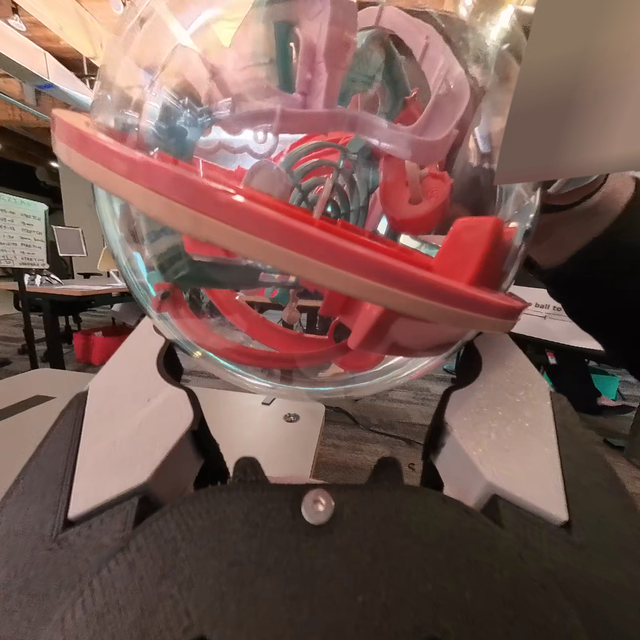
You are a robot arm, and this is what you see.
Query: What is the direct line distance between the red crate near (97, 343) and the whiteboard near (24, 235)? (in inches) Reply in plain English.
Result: I get 53.3 inches.
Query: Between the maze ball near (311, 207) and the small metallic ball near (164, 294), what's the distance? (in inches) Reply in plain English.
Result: It comes to 2.0 inches.
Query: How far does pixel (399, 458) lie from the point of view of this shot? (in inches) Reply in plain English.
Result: I'd say 57.6 inches.
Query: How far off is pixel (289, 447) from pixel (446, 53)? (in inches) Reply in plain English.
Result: Approximately 19.3 inches.
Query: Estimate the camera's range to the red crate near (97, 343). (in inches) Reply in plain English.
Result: It's roughly 92.6 inches from the lens.
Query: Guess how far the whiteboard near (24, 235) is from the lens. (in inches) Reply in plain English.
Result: The camera is 50.1 inches from the whiteboard near (24, 235).
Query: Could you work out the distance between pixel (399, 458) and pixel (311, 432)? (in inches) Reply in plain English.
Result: Straight line: 46.9 inches.
